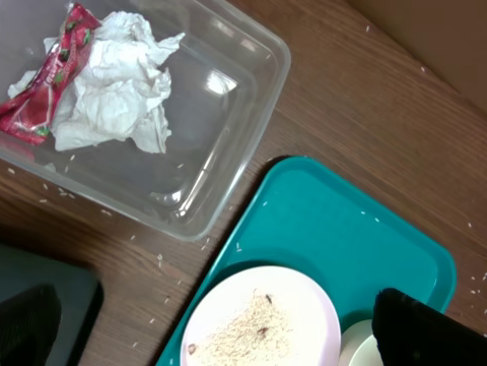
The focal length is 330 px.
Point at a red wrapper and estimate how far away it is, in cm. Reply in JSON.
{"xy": [21, 117], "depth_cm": 29.3}
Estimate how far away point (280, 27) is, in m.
0.384
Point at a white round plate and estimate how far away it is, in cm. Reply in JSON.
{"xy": [296, 294], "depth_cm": 38.2}
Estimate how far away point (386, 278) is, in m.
0.421
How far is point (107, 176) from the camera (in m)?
0.339
